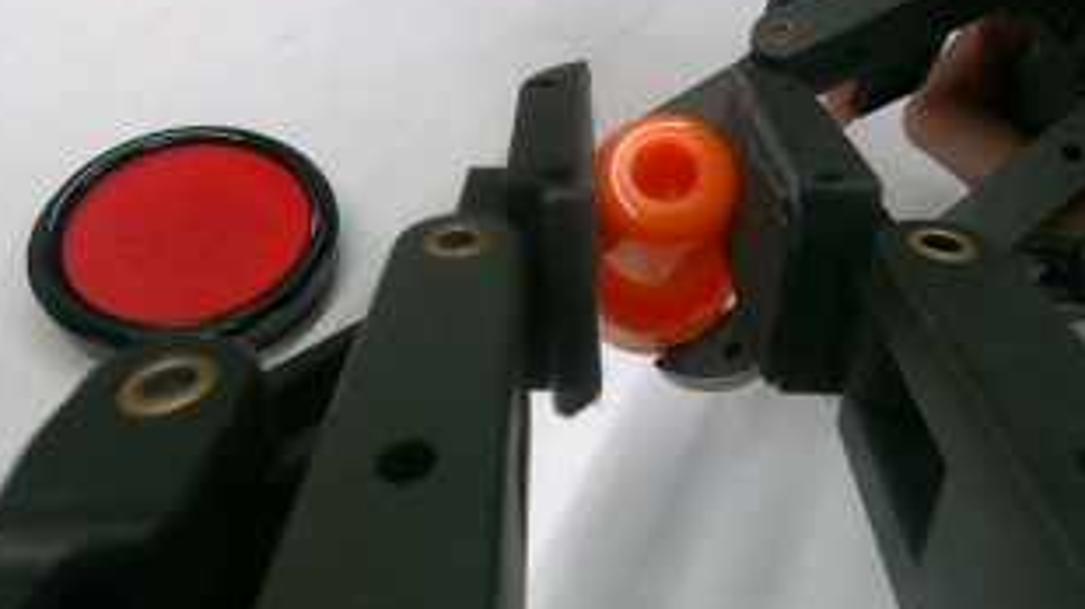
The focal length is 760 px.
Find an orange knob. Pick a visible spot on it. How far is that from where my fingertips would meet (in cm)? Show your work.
Where the fingertips would meet: at (639, 170), depth ~ 10.8 cm
Orange knob: at (663, 162), depth ~ 10.3 cm
Forward = object depth - fingertip depth = 10.3 - 10.8 = -0.5 cm
Right of the fingertips ~ 0.3 cm
Down from the fingertips ~ -0.1 cm
Distance = sqrt(forward**2 + right**2 + down**2) = sqrt((-0.5)**2 + 0.3**2 + (-0.1)**2) = 0.6 cm
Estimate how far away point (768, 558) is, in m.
0.17
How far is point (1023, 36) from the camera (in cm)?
16.2
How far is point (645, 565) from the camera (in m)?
0.17
